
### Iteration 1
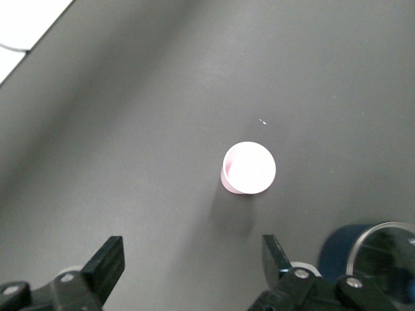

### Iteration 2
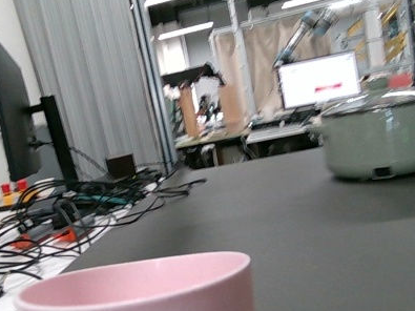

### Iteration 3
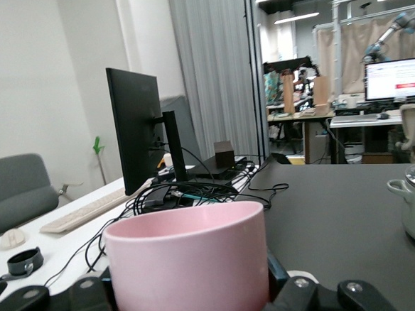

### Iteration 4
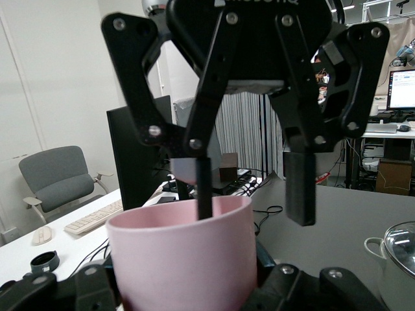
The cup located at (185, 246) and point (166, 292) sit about 0.020 metres from each other.
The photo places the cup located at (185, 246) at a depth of 0.093 metres.
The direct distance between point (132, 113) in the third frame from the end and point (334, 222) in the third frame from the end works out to 2.167 metres.
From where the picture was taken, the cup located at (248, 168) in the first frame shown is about 0.391 metres away.
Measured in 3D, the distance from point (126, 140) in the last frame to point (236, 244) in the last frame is 0.678 metres.
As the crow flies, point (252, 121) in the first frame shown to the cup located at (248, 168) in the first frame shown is 0.115 metres.
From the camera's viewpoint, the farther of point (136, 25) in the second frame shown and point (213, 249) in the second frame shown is point (136, 25) in the second frame shown.
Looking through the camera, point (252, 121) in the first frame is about 0.468 metres away.
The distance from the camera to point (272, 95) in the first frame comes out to 0.488 metres.
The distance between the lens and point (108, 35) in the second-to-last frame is 2.193 metres.
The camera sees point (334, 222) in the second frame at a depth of 0.613 metres.
